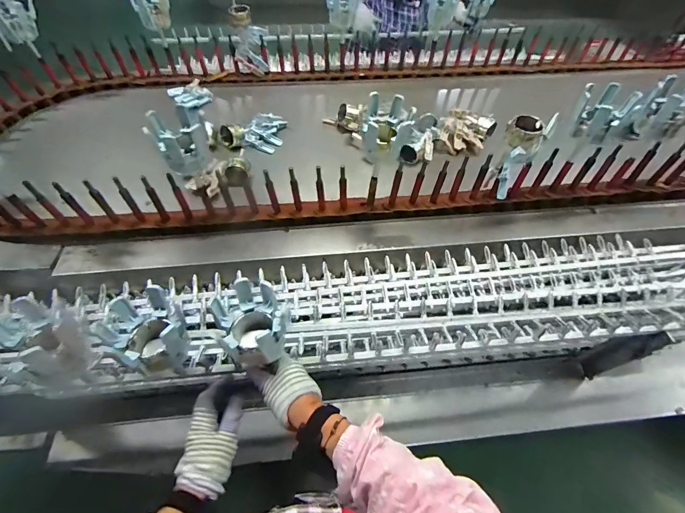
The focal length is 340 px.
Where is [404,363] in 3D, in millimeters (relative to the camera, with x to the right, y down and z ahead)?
(125, 216, 681)

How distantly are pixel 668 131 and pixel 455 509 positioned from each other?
32.63 inches

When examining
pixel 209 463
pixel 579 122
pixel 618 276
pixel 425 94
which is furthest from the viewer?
pixel 425 94

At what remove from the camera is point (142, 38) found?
1.094 m

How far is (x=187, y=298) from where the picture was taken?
2.308 feet

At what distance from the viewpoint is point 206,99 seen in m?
1.106

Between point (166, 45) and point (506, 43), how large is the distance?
1.139m

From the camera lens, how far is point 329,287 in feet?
2.350

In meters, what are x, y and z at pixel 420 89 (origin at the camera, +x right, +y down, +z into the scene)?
(0.290, -0.624, 1.252)

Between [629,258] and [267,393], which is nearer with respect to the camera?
[267,393]

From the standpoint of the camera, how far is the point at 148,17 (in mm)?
984

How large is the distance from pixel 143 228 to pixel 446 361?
733 millimetres

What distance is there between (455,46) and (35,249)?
4.438 ft

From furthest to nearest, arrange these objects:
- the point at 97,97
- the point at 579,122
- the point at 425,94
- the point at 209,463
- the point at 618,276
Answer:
1. the point at 425,94
2. the point at 97,97
3. the point at 618,276
4. the point at 579,122
5. the point at 209,463

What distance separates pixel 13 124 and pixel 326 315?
1133 mm

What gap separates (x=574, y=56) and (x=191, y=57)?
1.349 m

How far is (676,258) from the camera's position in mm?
767

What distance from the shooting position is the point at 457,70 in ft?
4.049

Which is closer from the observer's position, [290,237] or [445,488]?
[445,488]

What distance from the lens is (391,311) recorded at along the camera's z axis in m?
0.695

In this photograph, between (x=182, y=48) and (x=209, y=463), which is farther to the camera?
(x=182, y=48)

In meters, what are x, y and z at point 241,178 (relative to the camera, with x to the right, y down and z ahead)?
(-0.262, -0.201, 0.871)

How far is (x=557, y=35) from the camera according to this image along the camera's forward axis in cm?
119.4
